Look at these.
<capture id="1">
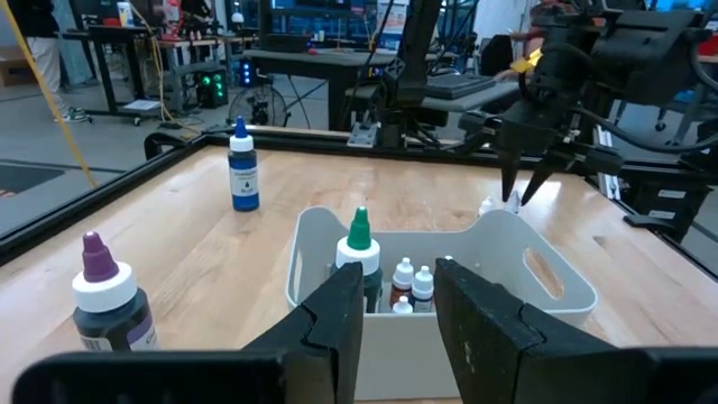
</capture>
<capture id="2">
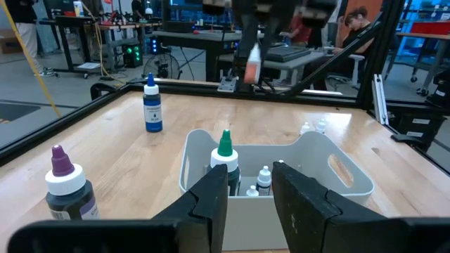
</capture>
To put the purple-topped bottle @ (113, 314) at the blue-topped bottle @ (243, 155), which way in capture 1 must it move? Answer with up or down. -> up
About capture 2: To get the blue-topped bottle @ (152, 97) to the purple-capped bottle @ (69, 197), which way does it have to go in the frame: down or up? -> down
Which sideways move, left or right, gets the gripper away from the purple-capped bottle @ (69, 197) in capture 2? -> right
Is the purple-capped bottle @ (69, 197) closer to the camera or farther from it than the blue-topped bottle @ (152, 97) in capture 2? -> closer
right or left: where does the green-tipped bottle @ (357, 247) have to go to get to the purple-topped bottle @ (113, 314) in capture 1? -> left
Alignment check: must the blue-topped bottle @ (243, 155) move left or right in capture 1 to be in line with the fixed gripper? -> right
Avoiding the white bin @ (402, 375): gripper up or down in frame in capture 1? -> up
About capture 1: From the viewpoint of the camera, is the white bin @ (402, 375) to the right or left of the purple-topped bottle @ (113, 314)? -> right
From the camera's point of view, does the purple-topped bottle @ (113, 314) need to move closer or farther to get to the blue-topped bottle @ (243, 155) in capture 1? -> farther
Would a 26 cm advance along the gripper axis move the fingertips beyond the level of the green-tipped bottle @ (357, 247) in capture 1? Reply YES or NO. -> YES
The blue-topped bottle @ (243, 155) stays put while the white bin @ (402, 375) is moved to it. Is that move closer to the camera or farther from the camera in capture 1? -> farther
